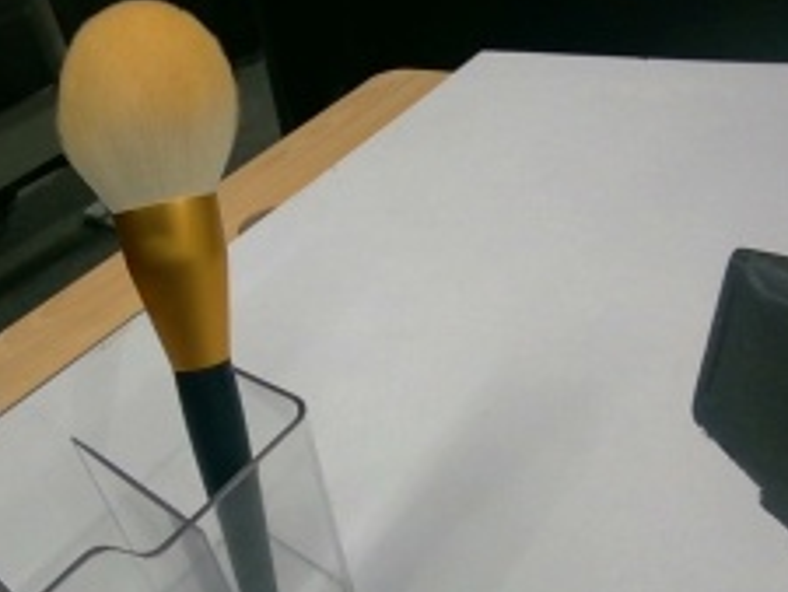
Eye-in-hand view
Suppose a toy car drives from the dark tapered handle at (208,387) straight to the photo's right side. Does it have to cross the middle of the photo?
yes
Pulling the dark tapered handle to centre it in the picture: is the leading edge its right or left side?
right
To centre the gold ferrule in the shot, which way should the camera pan, left or right?
left
